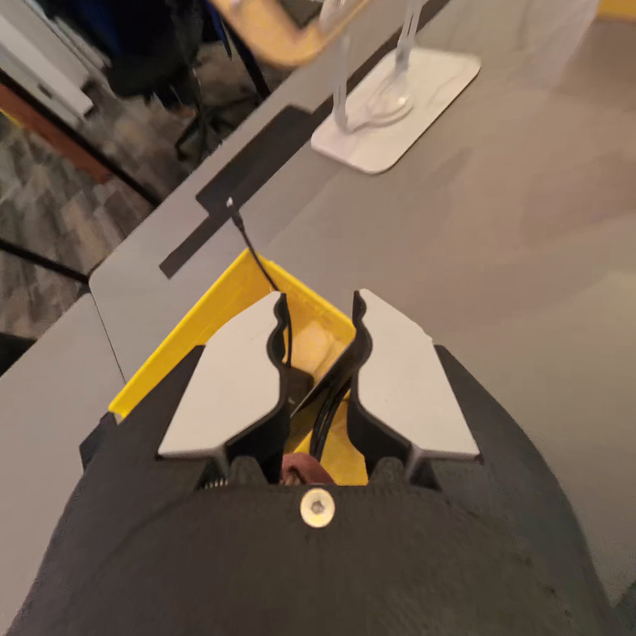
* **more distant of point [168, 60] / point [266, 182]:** Point [168, 60].
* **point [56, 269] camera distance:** 141 centimetres.
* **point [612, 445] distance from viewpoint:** 21 centimetres.
